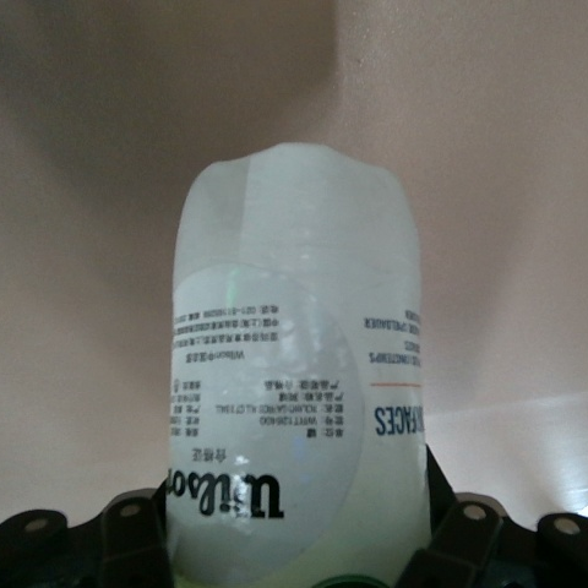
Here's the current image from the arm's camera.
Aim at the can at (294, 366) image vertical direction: up
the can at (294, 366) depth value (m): 0.10
